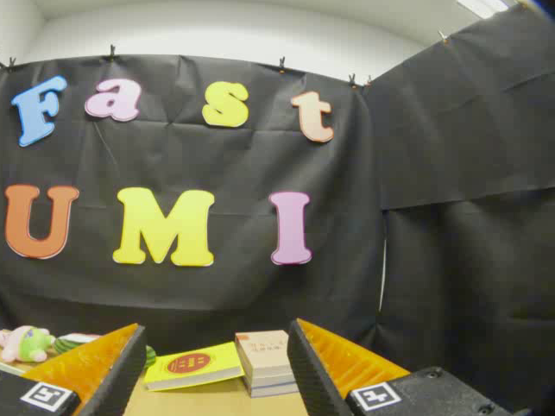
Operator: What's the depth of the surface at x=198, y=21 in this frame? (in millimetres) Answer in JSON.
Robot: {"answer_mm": 1341}
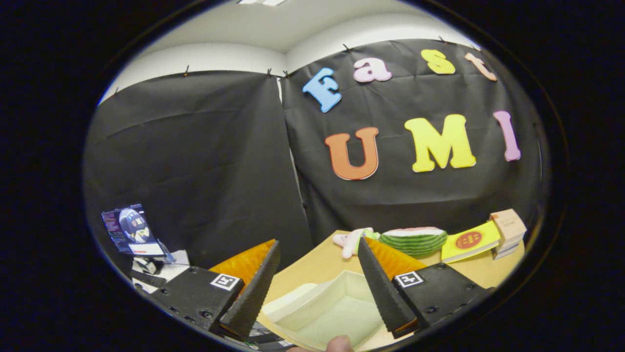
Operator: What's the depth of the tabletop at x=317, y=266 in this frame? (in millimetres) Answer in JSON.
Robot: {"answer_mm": 621}
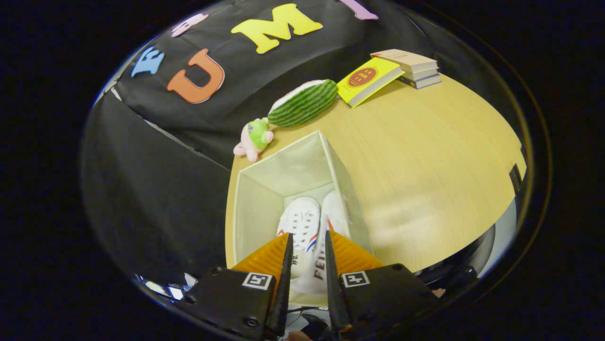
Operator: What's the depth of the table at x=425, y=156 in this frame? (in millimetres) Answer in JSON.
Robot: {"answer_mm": 282}
